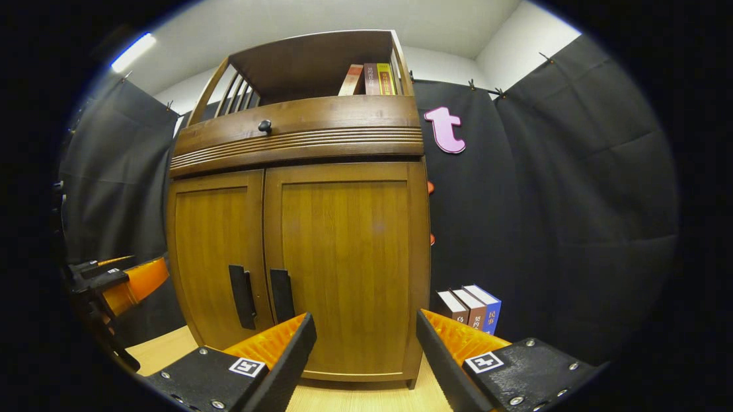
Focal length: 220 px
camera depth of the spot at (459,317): 340 millimetres
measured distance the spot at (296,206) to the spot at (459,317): 391 millimetres
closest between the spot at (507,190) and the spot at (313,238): The spot at (313,238)
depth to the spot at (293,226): 316 millimetres
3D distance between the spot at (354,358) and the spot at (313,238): 268 millimetres
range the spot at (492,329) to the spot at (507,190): 729 millimetres
